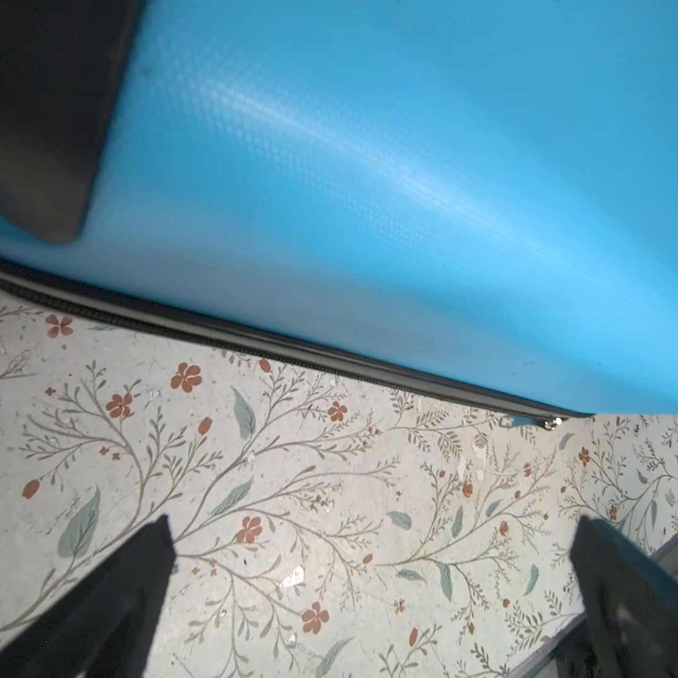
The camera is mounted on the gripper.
What would it take, sideways and vertically, for the arm to point at the suitcase at <390, 159>?
(a) right 0 cm; up 7 cm
(b) right 0 cm; down 7 cm
Answer: a
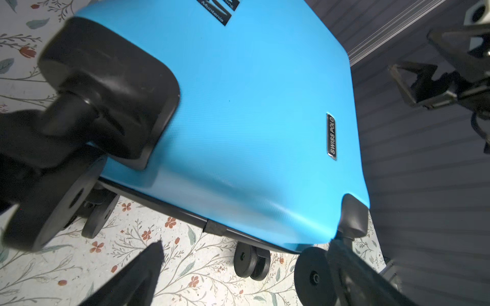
What would it take, sideways and vertically, for the arm to point at the black caster wheel at <58, 192>?
(a) right 9 cm; down 4 cm
(b) right 9 cm; up 4 cm
(c) left 9 cm; up 4 cm
(d) left 9 cm; down 4 cm
Answer: c
